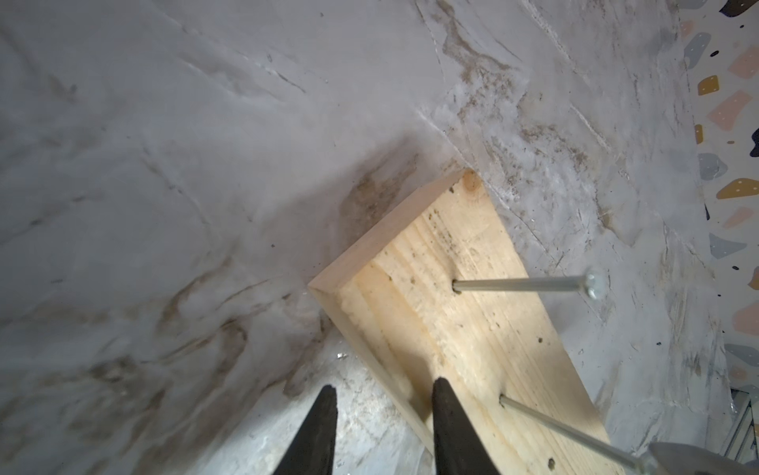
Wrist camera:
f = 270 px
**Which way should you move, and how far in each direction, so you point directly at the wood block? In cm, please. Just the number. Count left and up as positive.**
(-1.6, 2.0)

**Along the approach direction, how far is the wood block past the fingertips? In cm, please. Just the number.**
0.9

